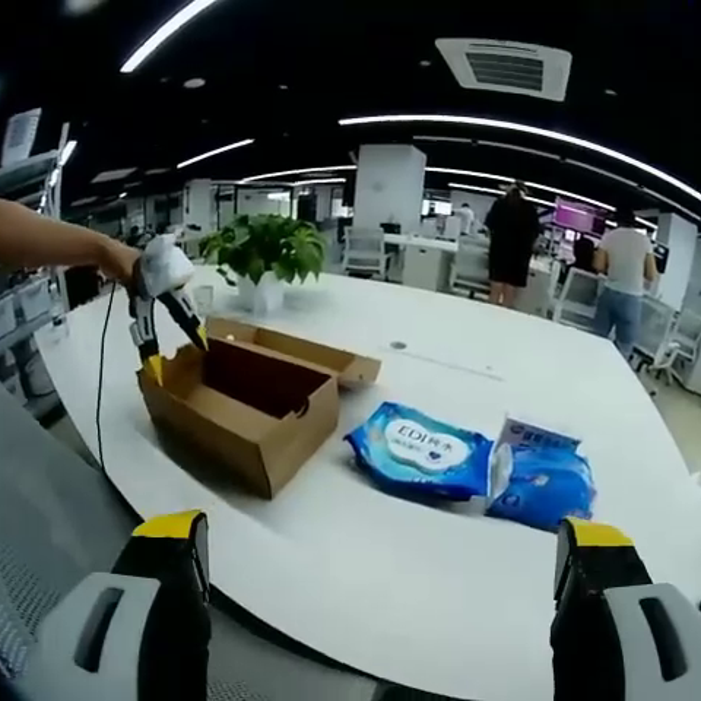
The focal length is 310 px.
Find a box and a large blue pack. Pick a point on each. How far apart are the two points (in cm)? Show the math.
Box: at (254, 408), depth ≈ 46.5 cm
Large blue pack: at (419, 456), depth ≈ 36.5 cm
Offset across the image ≈ 25.3 cm
Depth offset = 46.5 - 36.5 = 10.0 cm
Straight-line distance = √(offset across the image² + depth offset²) = √(25.3² + 10.0²) = 27.2 cm
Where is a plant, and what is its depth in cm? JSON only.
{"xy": [257, 244], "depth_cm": 73.1}
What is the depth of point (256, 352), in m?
0.445
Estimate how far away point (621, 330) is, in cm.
181.5
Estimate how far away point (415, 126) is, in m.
3.837
